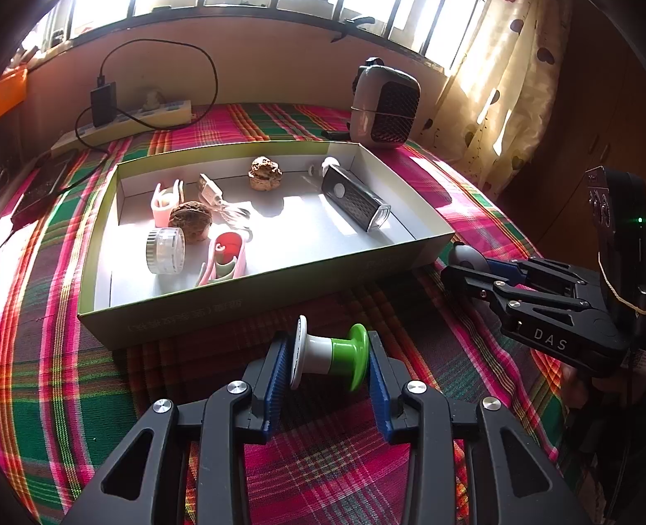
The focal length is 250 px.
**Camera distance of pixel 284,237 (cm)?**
approx. 18.0 cm

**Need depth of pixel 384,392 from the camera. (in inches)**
approx. 2.9 in

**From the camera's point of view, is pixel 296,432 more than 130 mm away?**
nope

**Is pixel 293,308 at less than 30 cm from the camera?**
yep

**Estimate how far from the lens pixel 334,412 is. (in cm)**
approx. 10.8 cm

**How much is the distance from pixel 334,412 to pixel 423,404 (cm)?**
approx. 5.7 cm

